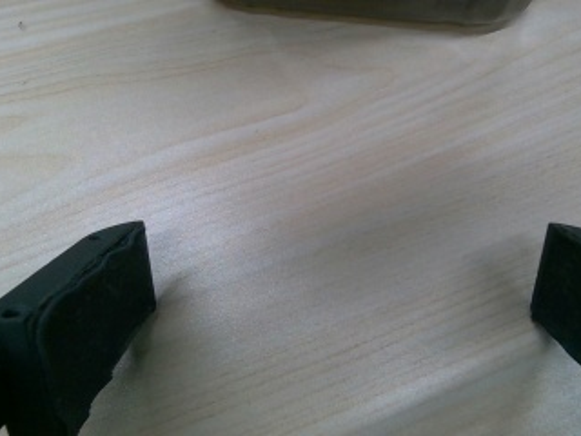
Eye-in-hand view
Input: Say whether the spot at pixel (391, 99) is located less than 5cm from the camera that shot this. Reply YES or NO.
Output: NO
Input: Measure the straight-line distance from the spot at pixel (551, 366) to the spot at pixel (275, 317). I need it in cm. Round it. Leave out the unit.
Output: 6
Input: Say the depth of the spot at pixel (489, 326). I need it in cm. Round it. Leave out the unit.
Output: 9
